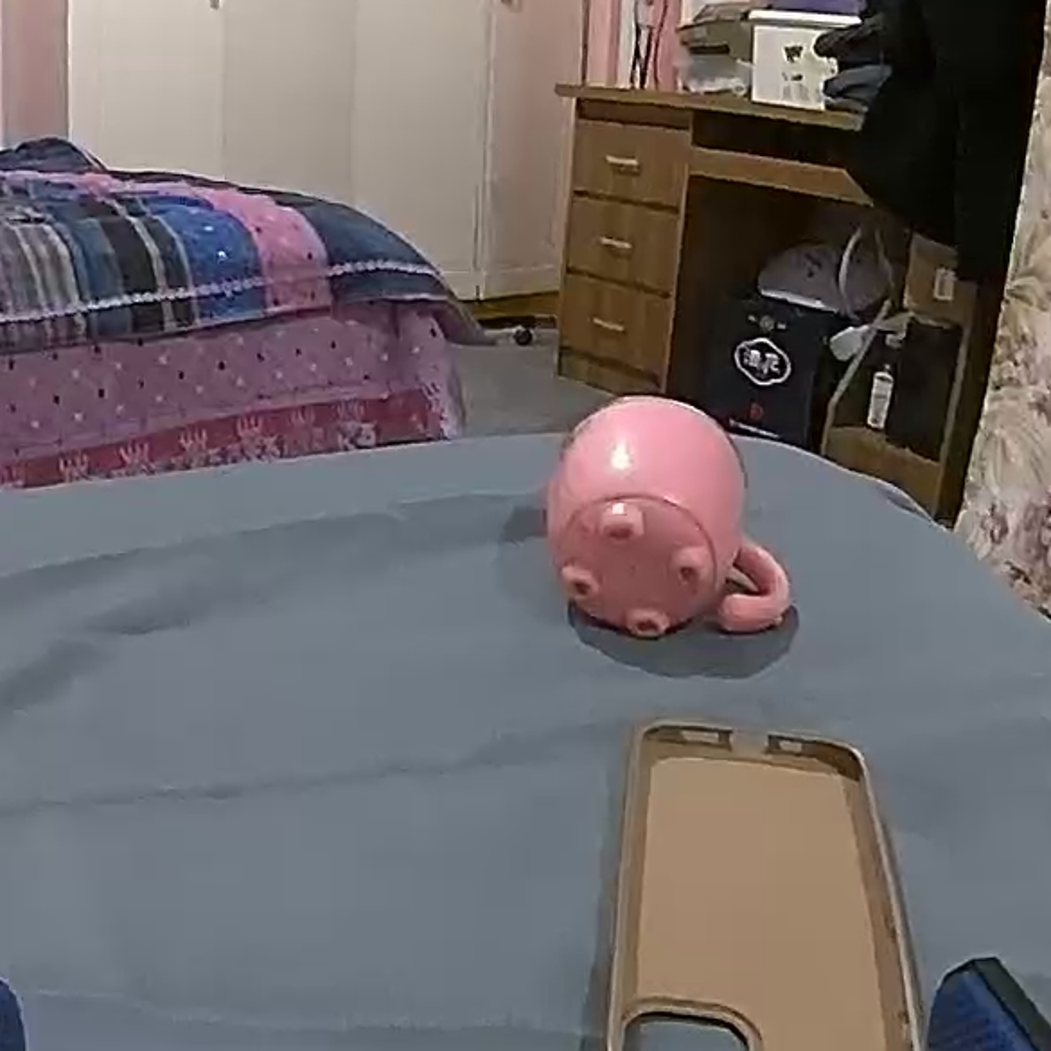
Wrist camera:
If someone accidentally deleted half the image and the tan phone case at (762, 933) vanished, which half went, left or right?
right
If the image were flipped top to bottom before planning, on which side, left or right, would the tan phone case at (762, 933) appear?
right
